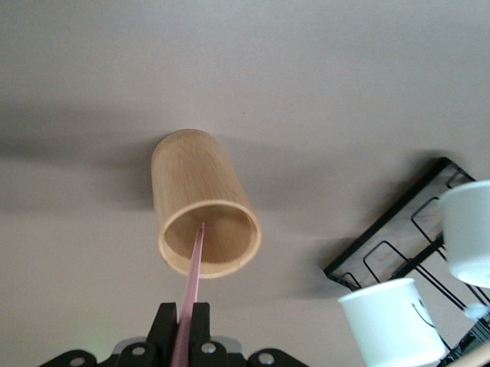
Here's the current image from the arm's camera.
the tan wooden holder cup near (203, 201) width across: 2.9 inches
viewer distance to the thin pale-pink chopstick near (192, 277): 7.8 inches
